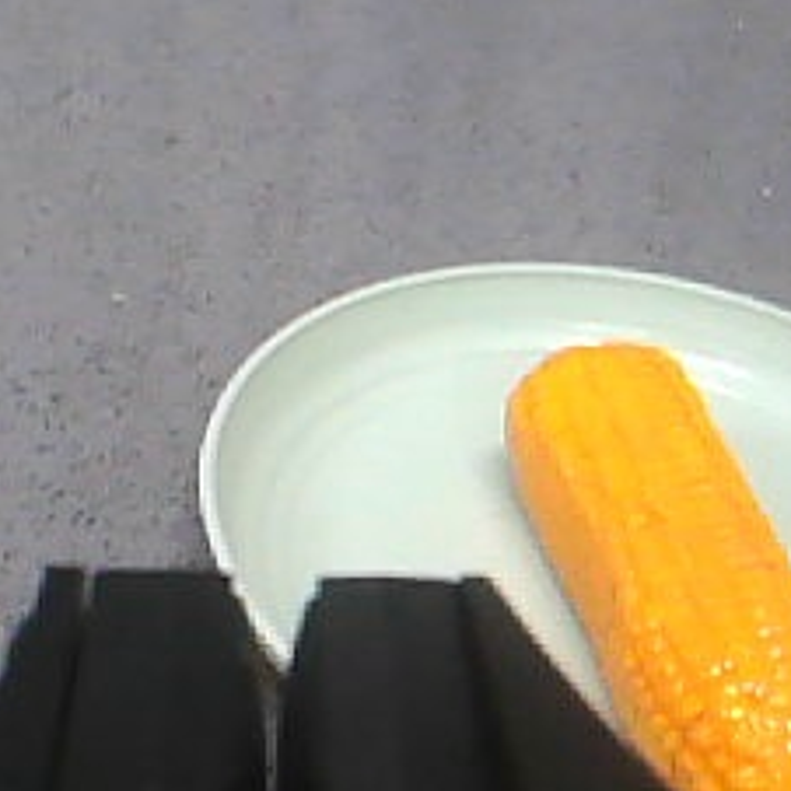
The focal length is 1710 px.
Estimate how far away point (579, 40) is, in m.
0.664
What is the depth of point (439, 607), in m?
0.110
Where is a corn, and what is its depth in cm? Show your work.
Position in the image: (677, 575)
Endpoints: (592, 640), (787, 553)
Apparent size = √((787 - 592)² + (640 - 553)²) = 214 px
Actual size ≈ 4.3 cm
Distance = focal length · actual size / apparent size = 1710 · 4.3 / 214 = 34.4 cm
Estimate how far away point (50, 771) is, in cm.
8.9
